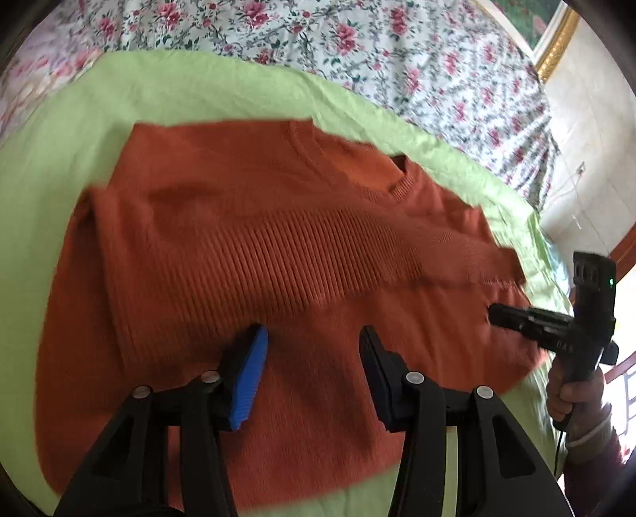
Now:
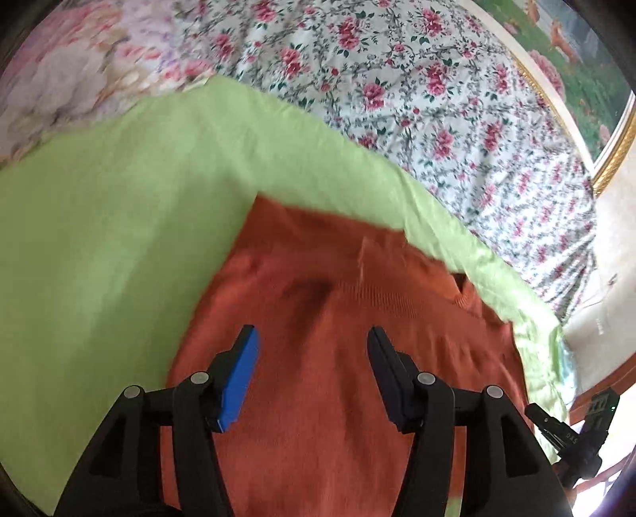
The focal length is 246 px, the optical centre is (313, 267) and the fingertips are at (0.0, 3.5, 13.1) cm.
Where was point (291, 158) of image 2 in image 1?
[178, 91]
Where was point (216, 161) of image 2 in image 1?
[103, 118]
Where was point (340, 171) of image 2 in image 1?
[234, 86]
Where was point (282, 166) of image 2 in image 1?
[169, 100]
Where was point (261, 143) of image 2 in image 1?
[147, 87]
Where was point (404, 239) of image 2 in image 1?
[315, 126]
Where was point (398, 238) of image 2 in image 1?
[307, 126]
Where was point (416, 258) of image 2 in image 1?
[335, 143]
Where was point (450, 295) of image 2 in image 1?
[391, 178]
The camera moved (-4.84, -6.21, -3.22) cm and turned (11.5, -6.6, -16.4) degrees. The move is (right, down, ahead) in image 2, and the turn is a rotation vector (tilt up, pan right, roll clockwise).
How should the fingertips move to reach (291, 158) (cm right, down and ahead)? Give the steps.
Match in image 1: (178, 91)
Lens distortion: too large to triangulate
Depth by eye ~ 29.6 cm
Right of the camera ~ -2.9 cm
Down from the camera ~ -14.1 cm
From the fingertips = (right, down, depth) - fingertips = (-2.9, -14.1, 29.6) - (0.0, 3.5, 13.1) = (-2.9, -17.6, 16.5) cm
Is that point where the fingertips would close? no
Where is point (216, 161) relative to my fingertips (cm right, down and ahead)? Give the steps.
Match in image 1: (103, 118)
Lens distortion: too large to triangulate
Depth by eye ~ 24.1 cm
Right of the camera ~ -10.9 cm
Down from the camera ~ -11.9 cm
From the fingertips = (right, down, depth) - fingertips = (-10.9, -11.9, 24.1) - (0.0, 3.5, 13.1) = (-10.9, -15.4, 11.0) cm
Is that point where the fingertips would close? no
